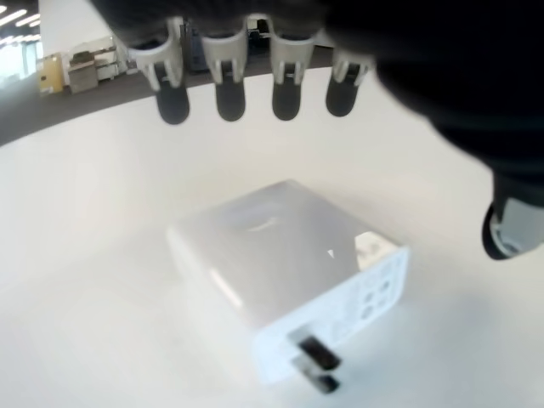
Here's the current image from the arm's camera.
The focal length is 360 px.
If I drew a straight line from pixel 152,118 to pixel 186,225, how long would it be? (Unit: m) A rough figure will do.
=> About 0.27 m, straight-line.
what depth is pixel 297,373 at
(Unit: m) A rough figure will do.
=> About 0.10 m.
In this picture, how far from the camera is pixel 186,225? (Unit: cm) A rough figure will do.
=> Somewhere near 12 cm.
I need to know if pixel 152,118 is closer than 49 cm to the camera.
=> Yes
